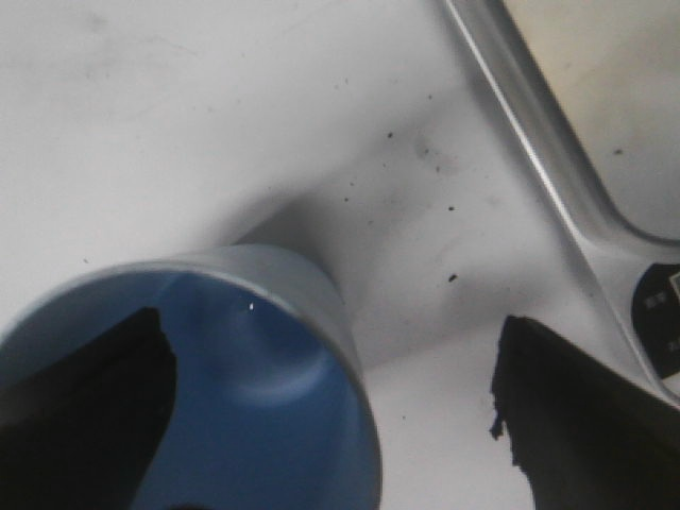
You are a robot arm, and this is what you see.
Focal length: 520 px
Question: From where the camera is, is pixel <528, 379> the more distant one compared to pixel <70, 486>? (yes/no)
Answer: yes

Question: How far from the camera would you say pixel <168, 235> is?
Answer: 173 mm

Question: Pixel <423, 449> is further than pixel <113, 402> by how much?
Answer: 89 mm

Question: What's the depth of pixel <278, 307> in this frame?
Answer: 168 mm

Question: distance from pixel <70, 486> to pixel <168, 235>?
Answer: 104 mm

